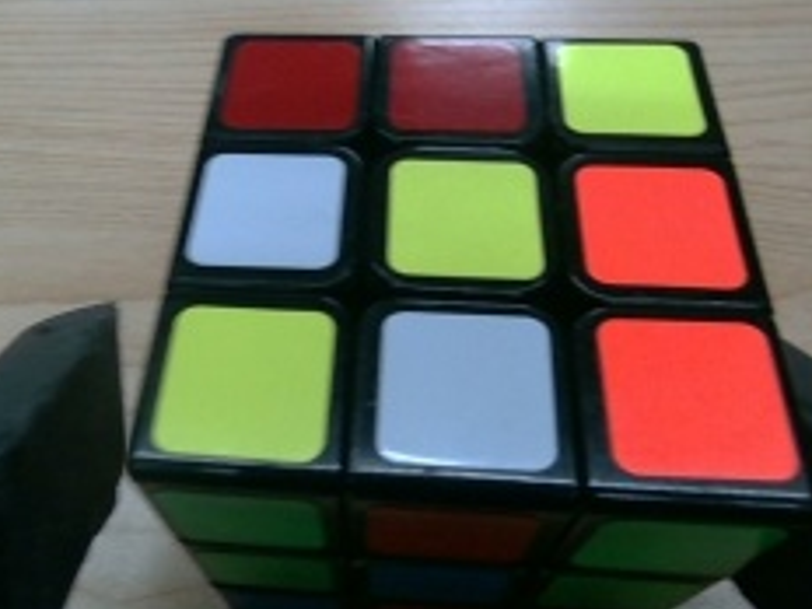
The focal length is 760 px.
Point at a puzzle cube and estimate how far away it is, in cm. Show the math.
Position in the image: (467, 320)
Opposite edges: (154, 331), (770, 342)
Size in the image = sqrt((770 - 154)^2 + (342 - 331)^2) = 616 px
Real size: about 4.8 cm
Distance = focal length * real size / size in the image = 760 * 4.8 / 616 = 5.9 cm
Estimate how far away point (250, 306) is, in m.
0.062
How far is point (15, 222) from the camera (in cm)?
15.2
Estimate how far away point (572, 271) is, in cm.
6.2
